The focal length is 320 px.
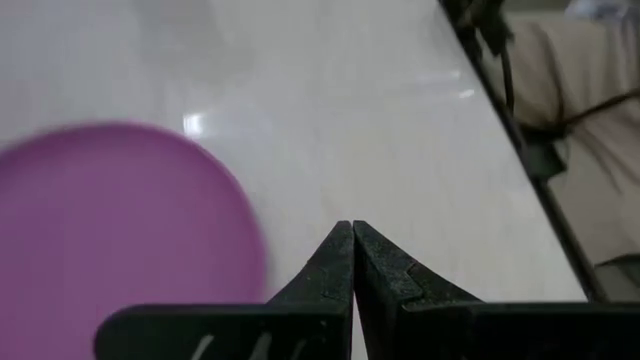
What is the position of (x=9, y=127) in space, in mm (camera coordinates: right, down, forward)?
(-234, -42, 240)

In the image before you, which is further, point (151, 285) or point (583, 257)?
point (583, 257)

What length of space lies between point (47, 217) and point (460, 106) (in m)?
0.34

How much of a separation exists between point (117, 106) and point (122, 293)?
0.15 m

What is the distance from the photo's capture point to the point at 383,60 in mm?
305

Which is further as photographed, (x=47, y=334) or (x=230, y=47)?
(x=230, y=47)

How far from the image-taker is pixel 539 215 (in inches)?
10.29

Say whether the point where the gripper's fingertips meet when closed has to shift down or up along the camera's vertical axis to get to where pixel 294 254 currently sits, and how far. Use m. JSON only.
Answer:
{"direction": "down", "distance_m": 0.031}

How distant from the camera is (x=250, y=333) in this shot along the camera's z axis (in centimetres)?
3.5

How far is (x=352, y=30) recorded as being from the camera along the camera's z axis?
31.5 centimetres

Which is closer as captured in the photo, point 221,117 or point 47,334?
point 47,334

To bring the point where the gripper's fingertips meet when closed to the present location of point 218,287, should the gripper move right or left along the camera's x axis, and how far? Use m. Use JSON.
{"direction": "left", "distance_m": 0.080}

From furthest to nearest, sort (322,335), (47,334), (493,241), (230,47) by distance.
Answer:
(230,47) → (493,241) → (47,334) → (322,335)

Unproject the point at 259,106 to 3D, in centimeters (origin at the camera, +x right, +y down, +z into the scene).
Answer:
(-5.3, -6.5, 27.2)

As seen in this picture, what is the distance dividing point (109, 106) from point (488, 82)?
0.34 m

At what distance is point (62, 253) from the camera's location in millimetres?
213

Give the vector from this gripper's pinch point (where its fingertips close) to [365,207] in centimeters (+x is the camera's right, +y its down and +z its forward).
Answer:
(2.3, -0.1, 13.9)

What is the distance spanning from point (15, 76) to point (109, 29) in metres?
0.08

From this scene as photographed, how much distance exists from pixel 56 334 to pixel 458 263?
269 millimetres

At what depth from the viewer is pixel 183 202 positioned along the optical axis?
23.4 cm

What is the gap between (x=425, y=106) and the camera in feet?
0.95

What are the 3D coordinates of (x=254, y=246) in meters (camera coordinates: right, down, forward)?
(-0.048, 0.044, 0.228)

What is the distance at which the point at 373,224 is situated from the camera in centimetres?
24.4

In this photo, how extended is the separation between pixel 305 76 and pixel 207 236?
16.0 centimetres

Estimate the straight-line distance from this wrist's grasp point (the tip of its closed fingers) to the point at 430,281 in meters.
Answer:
0.05

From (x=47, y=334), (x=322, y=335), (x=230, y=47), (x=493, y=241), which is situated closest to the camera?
(x=322, y=335)

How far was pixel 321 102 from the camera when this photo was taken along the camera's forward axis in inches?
11.02
